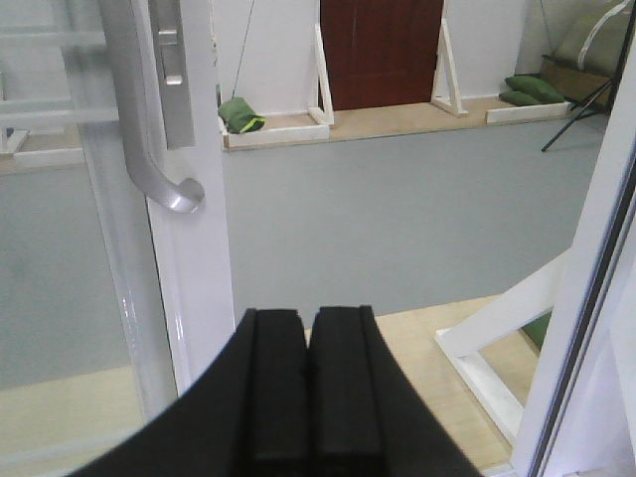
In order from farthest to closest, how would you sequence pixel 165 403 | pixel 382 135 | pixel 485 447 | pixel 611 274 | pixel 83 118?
pixel 382 135, pixel 485 447, pixel 611 274, pixel 165 403, pixel 83 118

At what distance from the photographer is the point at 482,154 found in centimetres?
267.8

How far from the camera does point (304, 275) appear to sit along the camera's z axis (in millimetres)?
1700

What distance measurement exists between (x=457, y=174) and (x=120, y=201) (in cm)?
218.2

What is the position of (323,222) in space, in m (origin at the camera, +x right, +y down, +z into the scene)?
(0.068, 0.024, 2.038)

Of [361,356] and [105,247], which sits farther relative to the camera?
[105,247]

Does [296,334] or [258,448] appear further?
[296,334]

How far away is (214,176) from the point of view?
0.497 meters

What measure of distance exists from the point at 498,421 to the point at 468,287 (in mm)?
559

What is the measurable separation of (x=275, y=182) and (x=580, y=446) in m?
1.699

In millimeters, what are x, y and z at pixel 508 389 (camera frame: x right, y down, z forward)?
(500, 431, 1233)

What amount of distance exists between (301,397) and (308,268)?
1.659m

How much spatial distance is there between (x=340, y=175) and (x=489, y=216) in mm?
736

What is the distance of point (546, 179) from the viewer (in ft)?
7.817

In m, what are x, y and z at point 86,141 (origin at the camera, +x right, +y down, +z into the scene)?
(-0.206, -0.070, 0.462)

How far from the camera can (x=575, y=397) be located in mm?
861

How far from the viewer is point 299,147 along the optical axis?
279.6 centimetres

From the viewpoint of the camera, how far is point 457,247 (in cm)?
186.3

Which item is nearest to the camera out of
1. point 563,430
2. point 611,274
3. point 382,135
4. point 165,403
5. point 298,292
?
point 165,403

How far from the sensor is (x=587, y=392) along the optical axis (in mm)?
865

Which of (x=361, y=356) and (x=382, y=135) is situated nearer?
(x=361, y=356)

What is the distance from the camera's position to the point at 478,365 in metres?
1.278

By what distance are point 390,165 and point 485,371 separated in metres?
1.455
